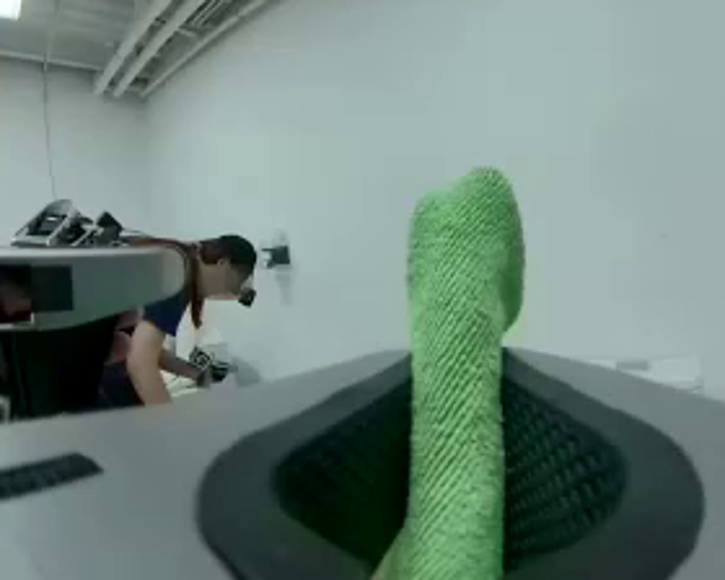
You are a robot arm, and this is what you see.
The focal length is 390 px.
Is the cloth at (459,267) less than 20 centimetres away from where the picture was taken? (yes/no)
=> Yes.
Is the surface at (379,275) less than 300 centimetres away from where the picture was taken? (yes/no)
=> Yes.
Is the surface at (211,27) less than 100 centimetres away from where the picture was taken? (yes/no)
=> No.
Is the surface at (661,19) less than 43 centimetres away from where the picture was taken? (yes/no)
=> No.
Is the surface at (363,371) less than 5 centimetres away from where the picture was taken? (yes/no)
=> No.
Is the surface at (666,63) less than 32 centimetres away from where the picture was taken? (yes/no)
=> No.
